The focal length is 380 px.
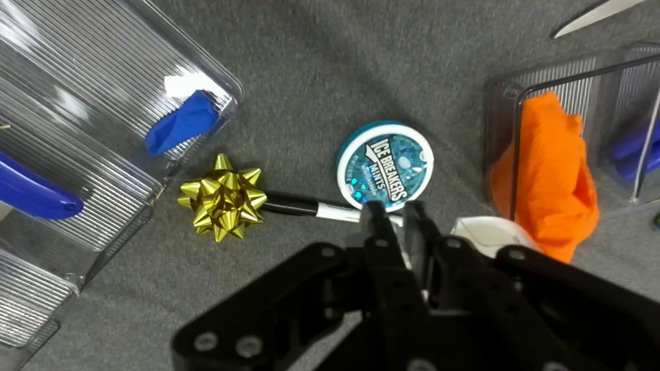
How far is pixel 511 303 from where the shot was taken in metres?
0.091

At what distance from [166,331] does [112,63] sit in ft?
0.857

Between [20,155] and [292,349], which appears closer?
[292,349]

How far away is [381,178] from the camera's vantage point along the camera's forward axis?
30.3 centimetres

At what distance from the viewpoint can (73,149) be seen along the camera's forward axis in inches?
10.79

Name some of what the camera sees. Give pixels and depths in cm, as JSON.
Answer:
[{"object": "mint tin", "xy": [385, 166], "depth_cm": 29.8}, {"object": "gold bow", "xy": [223, 198], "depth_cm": 29.4}, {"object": "marker", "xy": [294, 204], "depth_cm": 31.7}]

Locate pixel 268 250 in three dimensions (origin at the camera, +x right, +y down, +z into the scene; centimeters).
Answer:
(-5.6, 5.8, 34.6)

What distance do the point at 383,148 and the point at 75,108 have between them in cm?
21.9

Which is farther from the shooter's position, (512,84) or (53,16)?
(512,84)

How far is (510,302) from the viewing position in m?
0.091

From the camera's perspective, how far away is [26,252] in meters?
0.311

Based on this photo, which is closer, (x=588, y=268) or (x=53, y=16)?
(x=53, y=16)

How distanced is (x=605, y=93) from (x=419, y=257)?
10.62 inches

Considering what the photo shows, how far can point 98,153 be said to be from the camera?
0.278 meters

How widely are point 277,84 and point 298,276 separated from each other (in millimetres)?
195

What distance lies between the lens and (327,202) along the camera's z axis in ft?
1.078

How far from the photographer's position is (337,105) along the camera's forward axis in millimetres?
286

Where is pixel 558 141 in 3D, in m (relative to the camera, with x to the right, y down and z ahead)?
(0.143, -0.029, 0.237)
